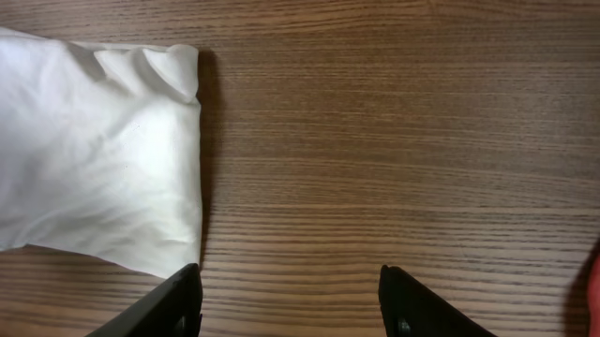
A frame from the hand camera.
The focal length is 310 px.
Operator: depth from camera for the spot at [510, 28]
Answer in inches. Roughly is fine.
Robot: 7in
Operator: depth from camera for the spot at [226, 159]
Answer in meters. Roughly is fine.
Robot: 0.22m
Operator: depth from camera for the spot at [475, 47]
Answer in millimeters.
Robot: 185mm
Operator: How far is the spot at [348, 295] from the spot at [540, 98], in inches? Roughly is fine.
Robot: 7in
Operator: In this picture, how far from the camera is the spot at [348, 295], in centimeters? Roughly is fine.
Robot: 23cm
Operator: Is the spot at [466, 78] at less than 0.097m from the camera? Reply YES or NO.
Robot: NO
